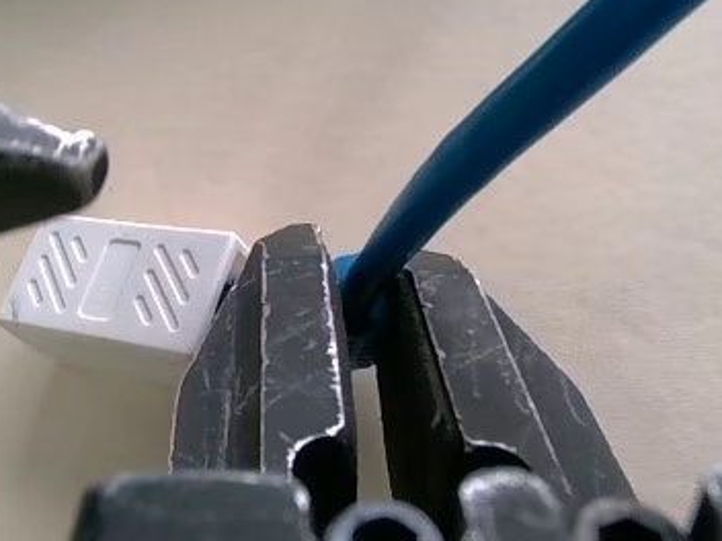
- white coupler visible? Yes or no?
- Yes
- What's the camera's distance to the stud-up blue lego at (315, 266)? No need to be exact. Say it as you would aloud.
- Stud-up blue lego not visible
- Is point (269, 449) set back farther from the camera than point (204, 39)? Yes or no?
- No
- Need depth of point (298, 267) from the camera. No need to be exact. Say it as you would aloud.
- Eighty-two millimetres
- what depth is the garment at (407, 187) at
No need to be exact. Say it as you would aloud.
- Not found
